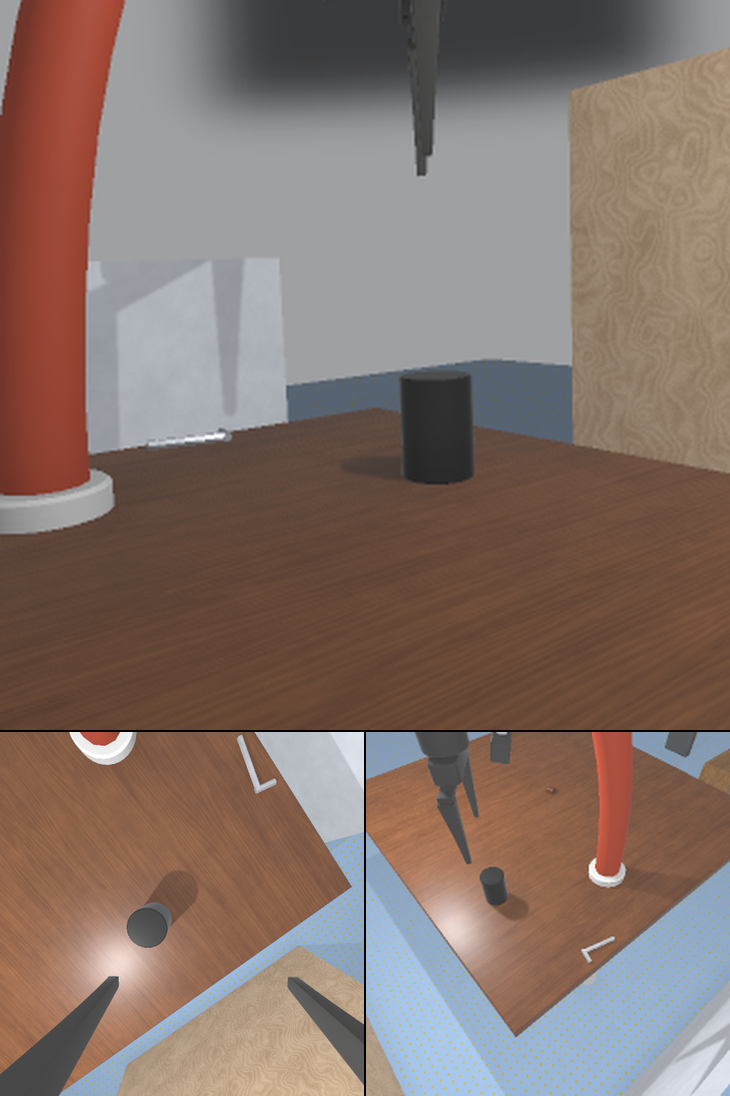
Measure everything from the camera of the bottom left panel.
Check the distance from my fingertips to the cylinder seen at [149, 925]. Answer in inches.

~6.7 inches

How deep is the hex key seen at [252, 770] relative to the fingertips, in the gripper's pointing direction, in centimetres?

~23.3 centimetres

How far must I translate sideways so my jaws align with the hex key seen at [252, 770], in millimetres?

82 millimetres to the right

